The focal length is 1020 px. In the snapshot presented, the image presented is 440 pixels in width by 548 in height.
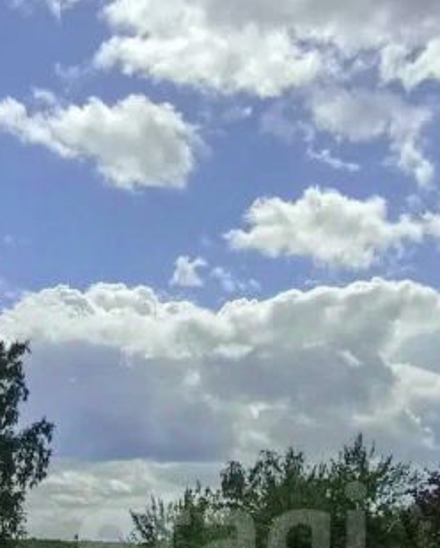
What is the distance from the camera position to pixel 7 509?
2713 centimetres

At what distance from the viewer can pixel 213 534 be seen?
17.8 meters

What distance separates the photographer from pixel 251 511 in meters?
18.2

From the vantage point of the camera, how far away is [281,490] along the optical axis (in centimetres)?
1806

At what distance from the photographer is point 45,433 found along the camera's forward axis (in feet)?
94.0

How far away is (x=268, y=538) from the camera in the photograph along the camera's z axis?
17493mm

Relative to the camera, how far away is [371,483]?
60.1 ft

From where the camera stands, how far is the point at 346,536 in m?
17.8

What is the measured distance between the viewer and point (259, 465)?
62.4ft
